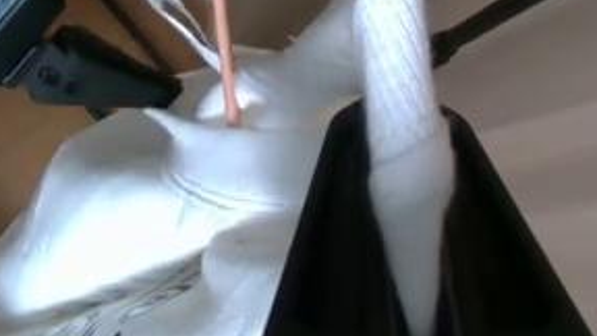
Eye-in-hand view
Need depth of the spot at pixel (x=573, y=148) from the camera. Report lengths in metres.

0.914

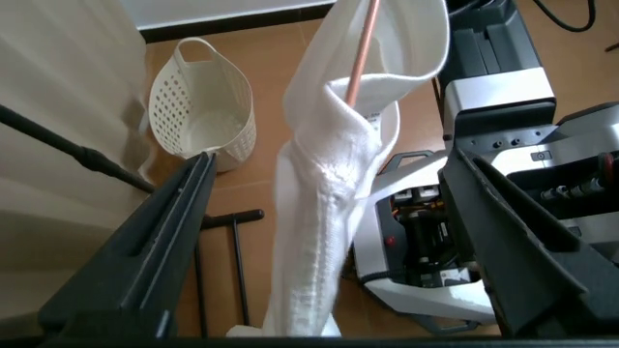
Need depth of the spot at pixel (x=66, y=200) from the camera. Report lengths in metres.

0.778

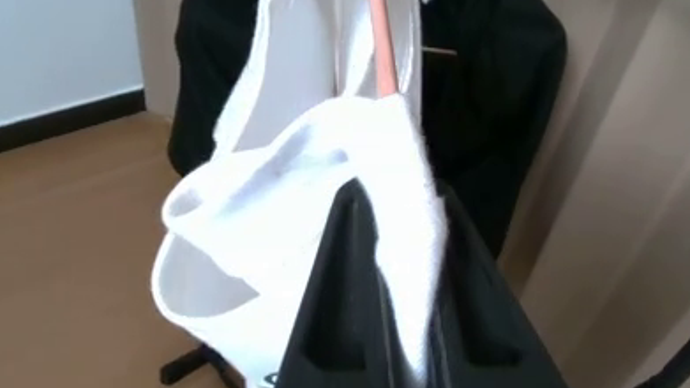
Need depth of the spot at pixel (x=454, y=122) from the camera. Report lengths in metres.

0.704

